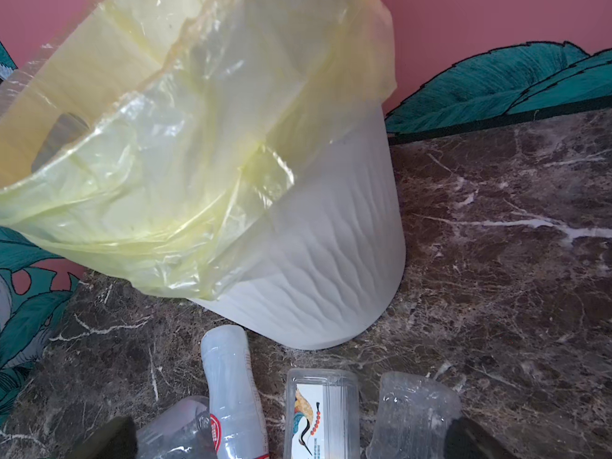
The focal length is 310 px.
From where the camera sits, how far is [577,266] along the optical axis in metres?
0.29

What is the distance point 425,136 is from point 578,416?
0.33 metres

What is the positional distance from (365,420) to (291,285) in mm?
168

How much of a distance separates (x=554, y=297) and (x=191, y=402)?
359 mm

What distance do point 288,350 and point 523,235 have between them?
272mm

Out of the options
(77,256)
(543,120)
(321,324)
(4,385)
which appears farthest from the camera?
(4,385)

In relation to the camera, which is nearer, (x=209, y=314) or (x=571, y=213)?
(x=571, y=213)

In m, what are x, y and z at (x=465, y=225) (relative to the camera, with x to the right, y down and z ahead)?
(0.173, -0.002, 0.354)

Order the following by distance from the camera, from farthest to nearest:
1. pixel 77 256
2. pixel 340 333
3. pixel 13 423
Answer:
pixel 13 423 → pixel 340 333 → pixel 77 256

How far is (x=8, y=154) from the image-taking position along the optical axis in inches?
7.94

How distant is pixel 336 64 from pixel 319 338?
238 millimetres

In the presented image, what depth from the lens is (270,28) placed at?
0.11m

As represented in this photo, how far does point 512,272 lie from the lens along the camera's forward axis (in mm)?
311

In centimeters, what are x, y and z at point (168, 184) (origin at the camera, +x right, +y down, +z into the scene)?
(-5.6, -1.7, 12.5)

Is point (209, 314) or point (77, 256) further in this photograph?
point (209, 314)

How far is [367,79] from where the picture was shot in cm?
15.2

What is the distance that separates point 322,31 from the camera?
129mm

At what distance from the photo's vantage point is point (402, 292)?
344 millimetres

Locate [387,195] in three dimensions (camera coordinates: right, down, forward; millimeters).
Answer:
(65, -24, 259)

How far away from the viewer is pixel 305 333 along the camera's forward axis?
294mm

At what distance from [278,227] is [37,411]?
24.18 inches

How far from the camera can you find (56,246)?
0.15 m

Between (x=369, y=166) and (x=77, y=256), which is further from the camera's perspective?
(x=369, y=166)
